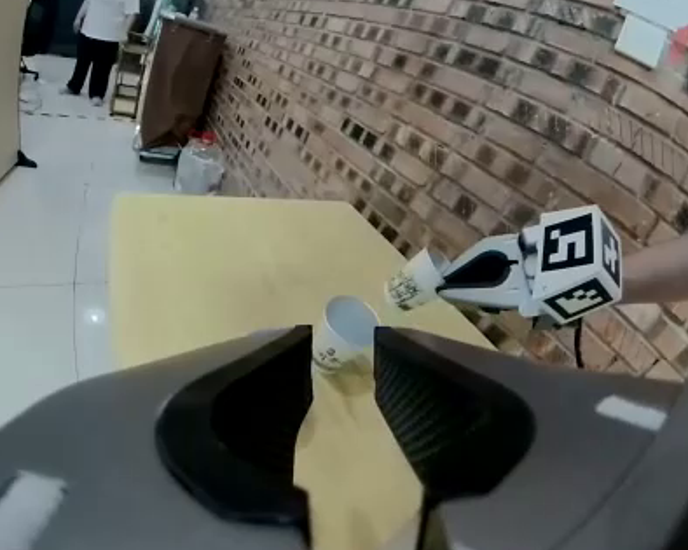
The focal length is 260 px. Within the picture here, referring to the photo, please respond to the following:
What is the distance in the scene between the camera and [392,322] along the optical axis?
0.482m

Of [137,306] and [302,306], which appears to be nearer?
[137,306]

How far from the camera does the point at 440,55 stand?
0.472m

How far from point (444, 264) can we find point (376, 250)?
309mm

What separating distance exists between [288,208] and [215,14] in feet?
8.037

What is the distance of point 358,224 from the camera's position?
0.709 metres

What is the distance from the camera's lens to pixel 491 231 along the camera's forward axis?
1.704ft

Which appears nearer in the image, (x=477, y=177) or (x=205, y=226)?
(x=205, y=226)

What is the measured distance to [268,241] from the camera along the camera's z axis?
1.597 feet

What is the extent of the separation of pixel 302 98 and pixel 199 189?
0.867m

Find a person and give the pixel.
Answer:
(105, 21)

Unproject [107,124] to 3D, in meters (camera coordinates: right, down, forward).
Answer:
(-2.134, -1.185, 1.590)

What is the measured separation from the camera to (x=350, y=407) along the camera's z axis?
33.5 centimetres

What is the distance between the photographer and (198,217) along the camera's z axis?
43.9cm

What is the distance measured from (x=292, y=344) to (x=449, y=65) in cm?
68.7

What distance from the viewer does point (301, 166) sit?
2.993 feet

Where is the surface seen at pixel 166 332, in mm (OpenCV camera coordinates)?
(-207, 78, 287)
